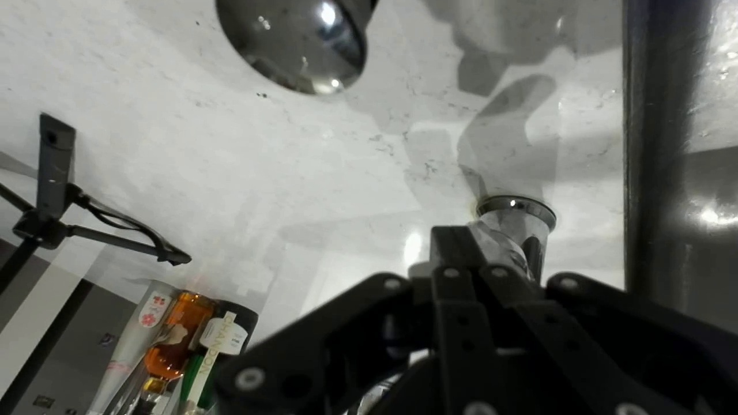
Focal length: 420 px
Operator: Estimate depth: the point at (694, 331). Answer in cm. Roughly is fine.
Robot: The camera is 10 cm from the point at (694, 331).
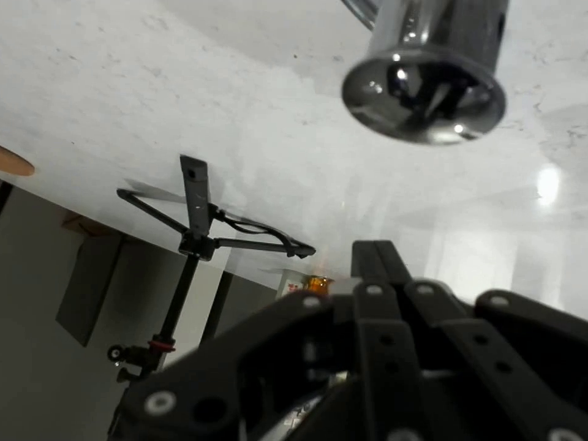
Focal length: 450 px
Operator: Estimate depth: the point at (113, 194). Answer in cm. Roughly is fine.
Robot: The camera is 74 cm from the point at (113, 194).
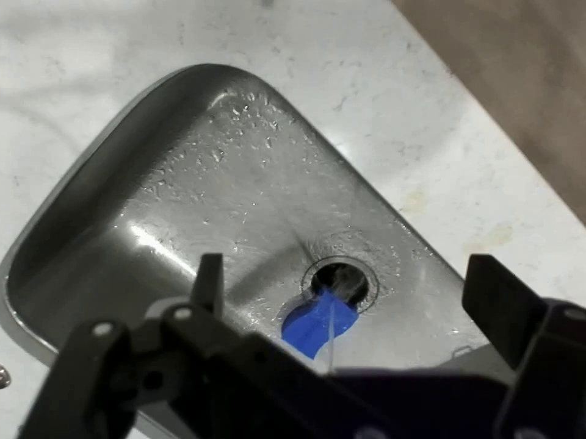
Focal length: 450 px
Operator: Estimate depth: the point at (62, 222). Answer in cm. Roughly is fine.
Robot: The camera is 51 cm from the point at (62, 222).
